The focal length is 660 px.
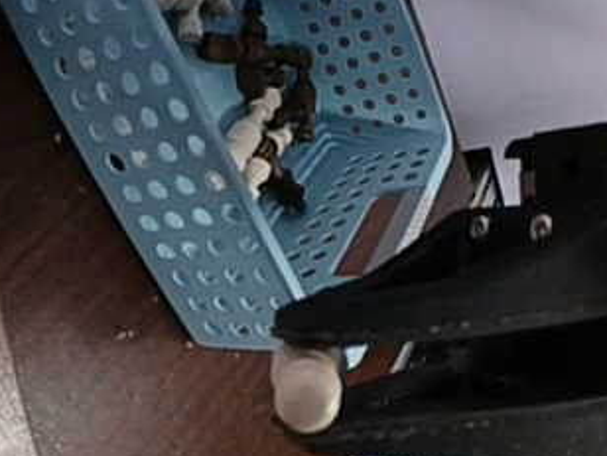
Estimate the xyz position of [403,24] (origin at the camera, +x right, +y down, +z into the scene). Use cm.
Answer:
(6.1, -12.3, 38.7)

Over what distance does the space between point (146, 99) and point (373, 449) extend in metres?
0.156

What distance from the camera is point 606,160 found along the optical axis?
152 millimetres

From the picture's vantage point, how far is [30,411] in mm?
240

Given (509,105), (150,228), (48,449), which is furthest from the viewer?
(509,105)

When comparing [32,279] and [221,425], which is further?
[221,425]

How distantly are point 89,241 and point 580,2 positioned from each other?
55.2cm

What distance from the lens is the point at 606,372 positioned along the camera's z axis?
14.1 centimetres

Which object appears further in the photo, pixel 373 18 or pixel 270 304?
pixel 373 18

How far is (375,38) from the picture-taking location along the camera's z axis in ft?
1.309

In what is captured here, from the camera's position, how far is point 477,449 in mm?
122

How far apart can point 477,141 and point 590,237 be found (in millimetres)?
643

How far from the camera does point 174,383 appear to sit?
30.8 cm

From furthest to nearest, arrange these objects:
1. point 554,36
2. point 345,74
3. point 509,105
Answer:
point 509,105 → point 554,36 → point 345,74

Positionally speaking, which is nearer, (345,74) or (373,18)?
(373,18)

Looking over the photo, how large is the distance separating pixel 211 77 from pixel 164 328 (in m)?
0.137

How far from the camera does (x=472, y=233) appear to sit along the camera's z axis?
0.541 ft

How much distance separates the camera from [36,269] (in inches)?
9.86

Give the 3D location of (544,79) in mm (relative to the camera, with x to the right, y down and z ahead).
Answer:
(259, -155, 667)

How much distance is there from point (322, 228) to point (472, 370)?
0.213m

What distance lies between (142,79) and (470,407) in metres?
0.159

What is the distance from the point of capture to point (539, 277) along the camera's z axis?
123 millimetres

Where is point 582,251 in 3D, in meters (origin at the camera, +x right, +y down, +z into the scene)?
(0.055, 0.005, 0.124)
